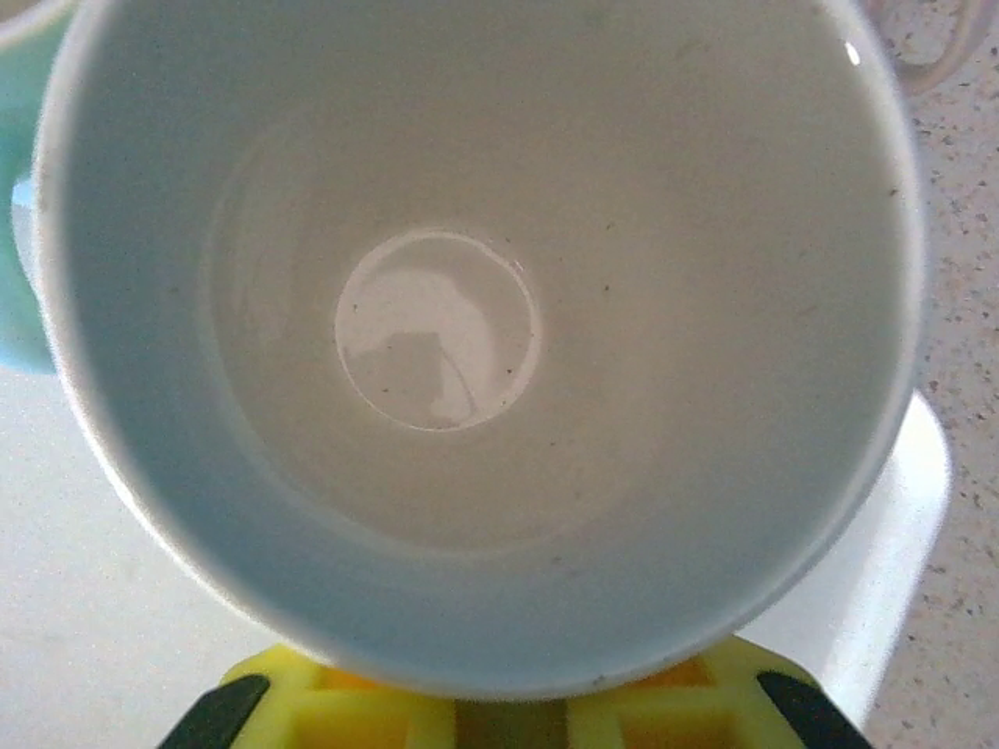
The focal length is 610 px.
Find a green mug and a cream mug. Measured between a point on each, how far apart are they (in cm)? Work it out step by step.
Green mug: pixel (33, 27), depth ≈ 8.0 cm
Cream mug: pixel (484, 331), depth ≈ 14.4 cm
Difference in the image plane ≈ 6.7 cm
Depth difference = 14.4 - 8.0 = 6.4 cm
Straight-line distance = √(difference in the image plane² + depth difference²) = √(6.7² + 6.4²) = 9.3 cm
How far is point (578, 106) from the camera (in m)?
0.086
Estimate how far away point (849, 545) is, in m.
0.193
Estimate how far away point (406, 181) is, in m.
0.115
